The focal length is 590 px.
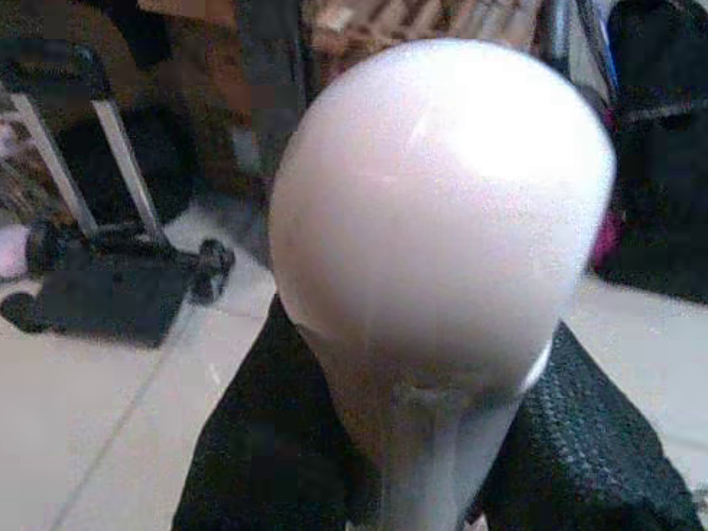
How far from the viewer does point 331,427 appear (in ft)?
0.20

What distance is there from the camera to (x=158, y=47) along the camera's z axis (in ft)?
2.83

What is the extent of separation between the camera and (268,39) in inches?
26.35

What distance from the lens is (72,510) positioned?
77.5 cm

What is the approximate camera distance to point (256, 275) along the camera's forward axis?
99.8 centimetres

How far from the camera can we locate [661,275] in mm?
905

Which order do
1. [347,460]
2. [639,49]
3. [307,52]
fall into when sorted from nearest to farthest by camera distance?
[347,460], [307,52], [639,49]

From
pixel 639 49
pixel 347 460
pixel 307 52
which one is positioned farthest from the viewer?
pixel 639 49

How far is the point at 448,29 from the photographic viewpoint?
0.70 m

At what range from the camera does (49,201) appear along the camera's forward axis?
98.2 cm

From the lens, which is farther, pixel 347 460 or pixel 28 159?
pixel 28 159

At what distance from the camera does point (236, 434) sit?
0.06 metres

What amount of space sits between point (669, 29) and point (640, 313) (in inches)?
16.98

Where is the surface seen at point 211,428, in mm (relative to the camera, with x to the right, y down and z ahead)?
(-15, 18, 63)

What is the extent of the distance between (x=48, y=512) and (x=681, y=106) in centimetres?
101.5

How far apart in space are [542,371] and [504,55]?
0.112 feet

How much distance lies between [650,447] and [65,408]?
933mm

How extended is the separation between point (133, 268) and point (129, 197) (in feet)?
0.45

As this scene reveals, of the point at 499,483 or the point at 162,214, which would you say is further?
the point at 162,214

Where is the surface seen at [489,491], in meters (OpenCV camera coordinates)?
(0.016, 0.027, 0.072)

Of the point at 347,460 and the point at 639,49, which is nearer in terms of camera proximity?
the point at 347,460

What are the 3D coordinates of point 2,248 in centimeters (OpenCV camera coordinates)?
(-58.4, -2.9, 96.2)
